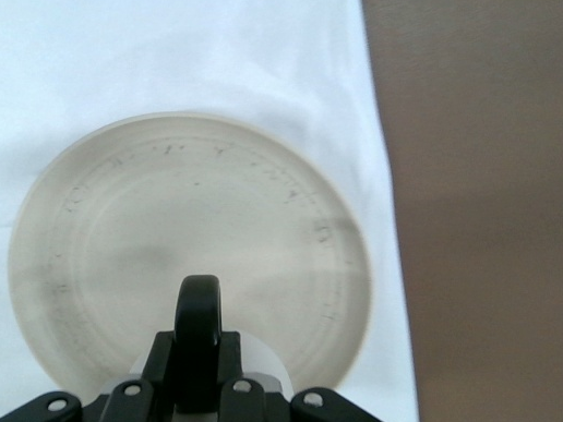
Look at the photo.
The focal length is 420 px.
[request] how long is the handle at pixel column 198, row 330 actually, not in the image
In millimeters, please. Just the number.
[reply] 55
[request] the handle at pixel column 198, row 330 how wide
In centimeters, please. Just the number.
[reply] 1.6
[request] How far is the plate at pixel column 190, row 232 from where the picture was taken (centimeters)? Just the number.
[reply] 27.1
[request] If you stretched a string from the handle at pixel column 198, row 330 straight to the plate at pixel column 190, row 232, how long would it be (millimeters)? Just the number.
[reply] 121
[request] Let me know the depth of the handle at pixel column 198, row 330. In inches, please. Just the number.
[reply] 6.0
